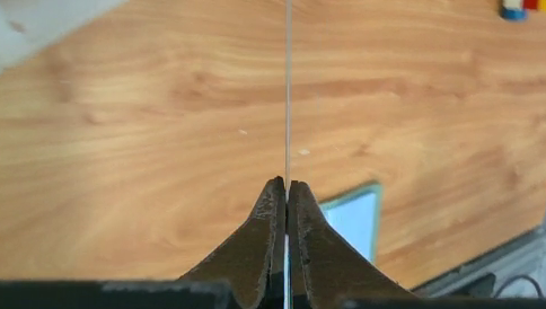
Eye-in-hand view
In the real scene, point (387, 184) and point (270, 11) are separated by 0.244m, point to point.
Point (121, 72) is at a depth of 0.303m.
Point (316, 117) lies at roughly 0.418m from the camera.
The distance separating point (121, 72) and point (316, 117) is roughly 0.176m.
The estimated depth of point (270, 11) from the camera is 0.355m.
The distance between the lens and point (387, 184) is 0.515m.
